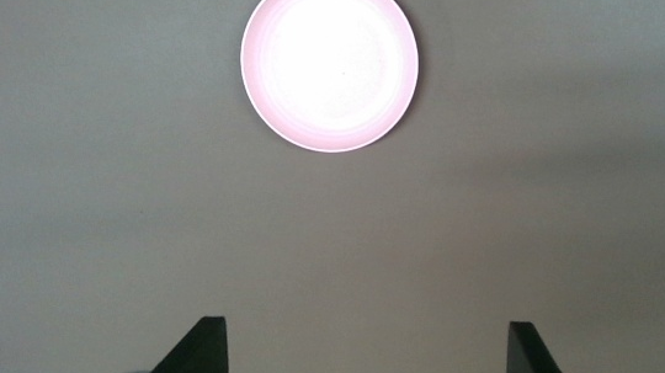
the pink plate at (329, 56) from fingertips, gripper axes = left 6.9 cm, up 15.7 cm, forward 39.7 cm
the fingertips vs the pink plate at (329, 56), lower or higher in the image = lower
